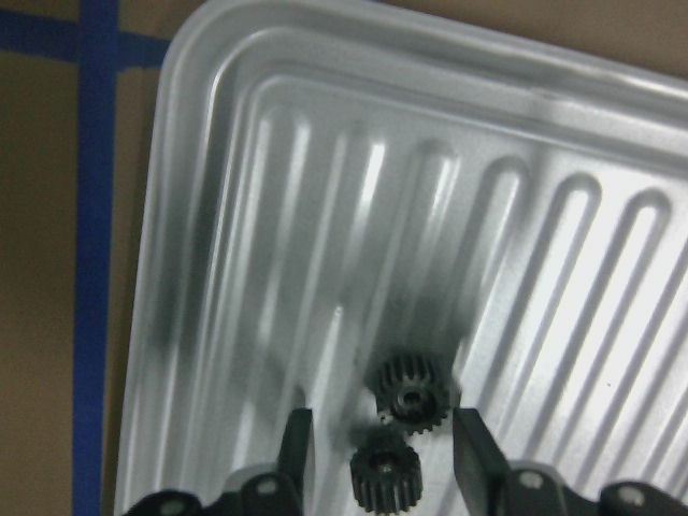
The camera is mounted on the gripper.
[INFO] proximity winner the spot at <174, 52> vs the spot at <342, 350>: the spot at <174, 52>
[INFO] the spot at <276, 414> camera range: 16 cm
[INFO] farther one between the spot at <345, 247> and the spot at <105, 499>: the spot at <105, 499>
[INFO] the spot at <172, 162> / the spot at <276, 414> distance: 8 cm
